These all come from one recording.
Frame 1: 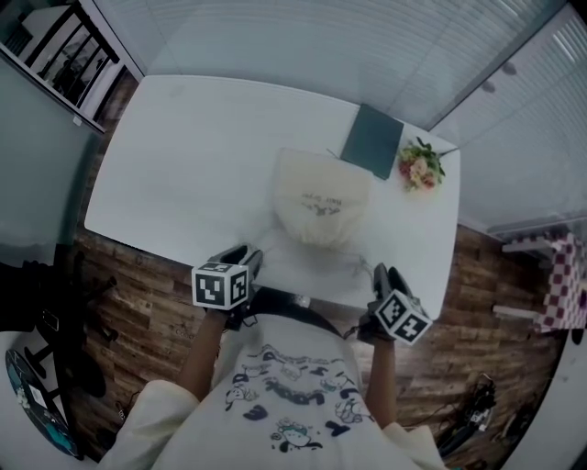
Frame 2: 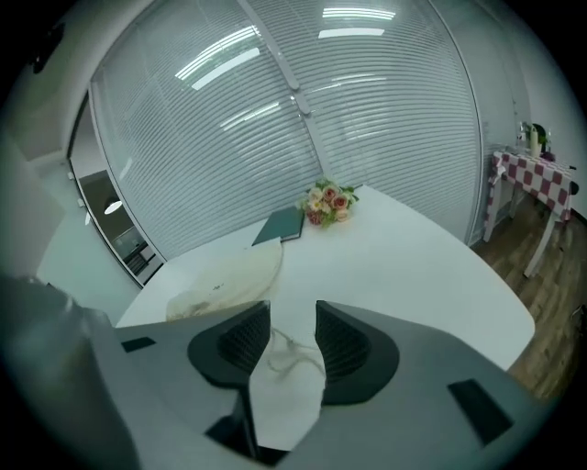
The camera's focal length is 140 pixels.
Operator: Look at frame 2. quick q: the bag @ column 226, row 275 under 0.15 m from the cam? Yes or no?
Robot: no
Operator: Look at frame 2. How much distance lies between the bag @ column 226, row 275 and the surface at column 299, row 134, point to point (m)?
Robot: 0.525 m
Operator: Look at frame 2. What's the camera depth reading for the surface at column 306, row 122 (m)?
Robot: 0.411 m
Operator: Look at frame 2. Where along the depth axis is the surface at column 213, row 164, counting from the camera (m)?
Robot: 0.488 m
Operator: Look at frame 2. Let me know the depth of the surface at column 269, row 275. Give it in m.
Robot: 0.274 m
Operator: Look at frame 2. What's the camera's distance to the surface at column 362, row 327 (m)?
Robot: 0.061 m
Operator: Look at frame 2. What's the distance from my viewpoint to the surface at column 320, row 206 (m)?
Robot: 0.333 m
